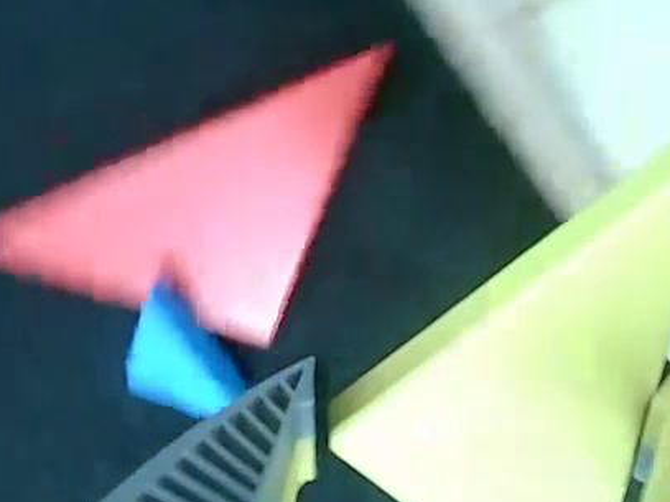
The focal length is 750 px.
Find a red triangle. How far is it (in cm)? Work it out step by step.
Pixel: (204, 226)
Edges: (178, 131), (271, 340)
Size in the image = sqrt((271 - 178)^2 + (340 - 131)^2) = 229 px
Actual size: about 5.2 cm
Depth = focal length * actual size / size in the image = 750 * 5.2 / 229 = 17.0 cm
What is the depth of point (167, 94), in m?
0.155
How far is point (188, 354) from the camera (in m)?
0.169
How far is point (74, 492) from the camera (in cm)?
20.3
